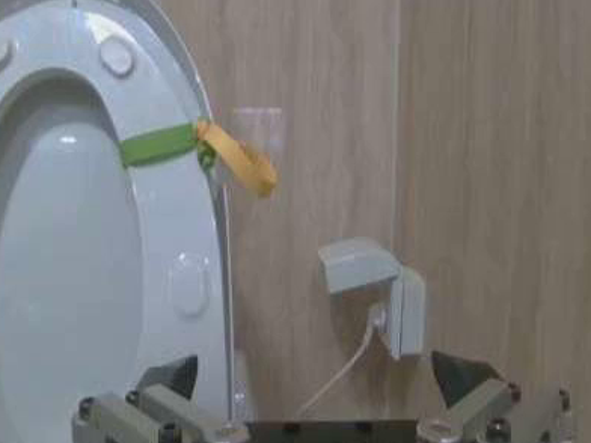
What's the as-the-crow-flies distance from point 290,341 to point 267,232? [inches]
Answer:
6 in
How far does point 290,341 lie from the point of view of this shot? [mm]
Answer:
Approximately 869 mm.
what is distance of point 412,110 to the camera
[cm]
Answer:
81 cm from the camera.
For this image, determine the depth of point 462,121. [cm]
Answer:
Close to 64 cm.
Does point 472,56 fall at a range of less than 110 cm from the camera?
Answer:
yes
